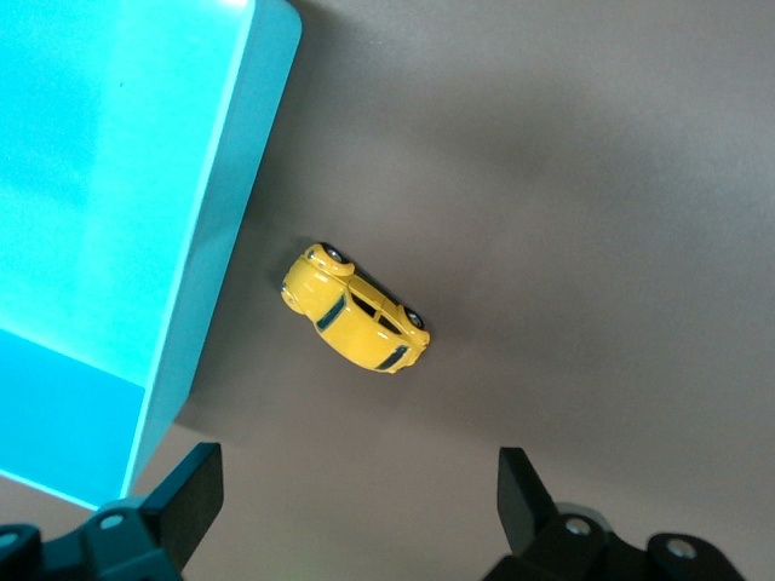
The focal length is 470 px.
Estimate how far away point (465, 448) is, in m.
0.38
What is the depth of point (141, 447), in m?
0.28
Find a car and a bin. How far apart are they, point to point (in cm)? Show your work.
Car: at (356, 324), depth ≈ 29.5 cm
Bin: at (122, 182), depth ≈ 30.3 cm
Gap across the image ≈ 17.9 cm
Depth gap = 30.3 - 29.5 = 0.8 cm
Straight-line distance = √(gap across the image² + depth gap²) = √(17.9² + 0.8²) = 17.9 cm
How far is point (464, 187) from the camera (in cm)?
28.7
